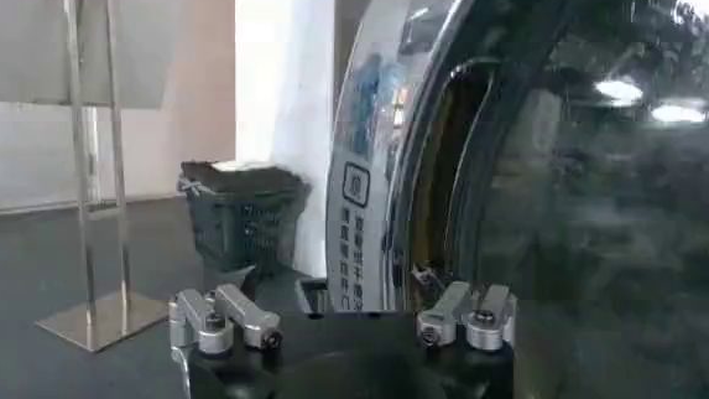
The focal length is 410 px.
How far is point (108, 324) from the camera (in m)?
1.141
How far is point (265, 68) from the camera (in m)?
1.878
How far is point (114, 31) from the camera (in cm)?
115.0
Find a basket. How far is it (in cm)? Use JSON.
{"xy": [244, 203], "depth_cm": 144.3}
